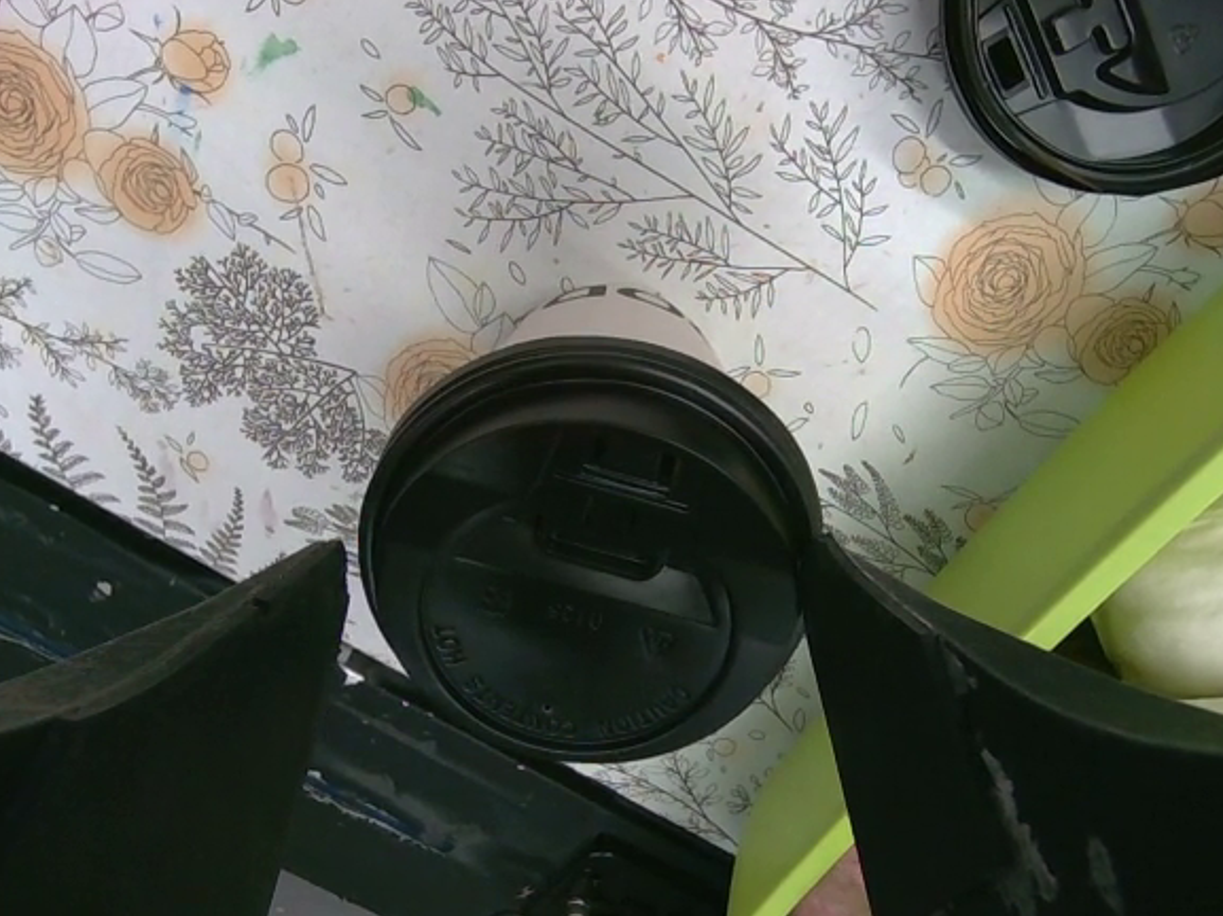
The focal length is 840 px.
In reality, the black lid at column 592, row 518 is 8.0 cm wide.
Of the pair the green tray and the black lid at column 592, row 518, the one farther out is the green tray.
